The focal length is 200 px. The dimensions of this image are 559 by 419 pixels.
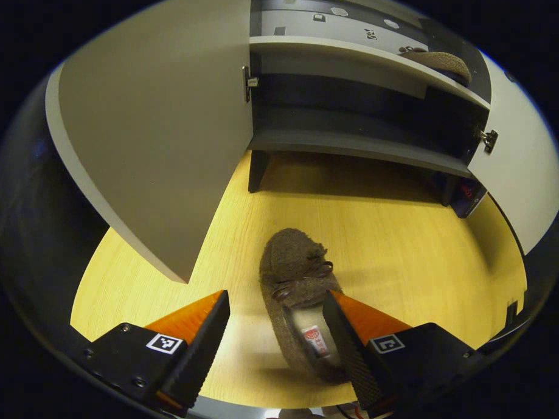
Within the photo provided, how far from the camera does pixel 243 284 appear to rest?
230mm

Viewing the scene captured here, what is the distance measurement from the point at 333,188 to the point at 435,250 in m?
0.242

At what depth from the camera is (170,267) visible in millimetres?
97

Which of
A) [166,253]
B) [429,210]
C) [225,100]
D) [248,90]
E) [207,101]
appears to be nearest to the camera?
[166,253]

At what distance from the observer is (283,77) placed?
1.312ft

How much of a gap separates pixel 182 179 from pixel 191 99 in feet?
0.203

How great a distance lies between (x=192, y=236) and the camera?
0.412ft

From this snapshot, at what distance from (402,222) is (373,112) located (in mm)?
371

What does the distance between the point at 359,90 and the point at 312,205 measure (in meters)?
0.403

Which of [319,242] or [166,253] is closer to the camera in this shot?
[166,253]

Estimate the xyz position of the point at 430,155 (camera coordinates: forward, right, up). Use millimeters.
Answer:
(276, 288, 119)

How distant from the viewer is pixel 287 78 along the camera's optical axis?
0.402 meters

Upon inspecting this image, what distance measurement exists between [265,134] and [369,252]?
269 mm

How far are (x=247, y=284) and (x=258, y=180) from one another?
0.211m

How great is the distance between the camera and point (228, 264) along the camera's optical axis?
25.1 cm

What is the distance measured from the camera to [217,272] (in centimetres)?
24.1

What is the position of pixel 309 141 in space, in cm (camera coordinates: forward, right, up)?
(27.9, 4.7, 11.8)

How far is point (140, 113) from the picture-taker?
0.060m

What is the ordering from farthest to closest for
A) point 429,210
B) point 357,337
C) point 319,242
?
point 429,210, point 319,242, point 357,337

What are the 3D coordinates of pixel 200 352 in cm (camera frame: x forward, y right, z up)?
(6.6, -4.0, -8.1)

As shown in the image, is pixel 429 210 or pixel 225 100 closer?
pixel 225 100

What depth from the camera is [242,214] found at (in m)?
0.316

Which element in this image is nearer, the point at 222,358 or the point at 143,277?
the point at 222,358
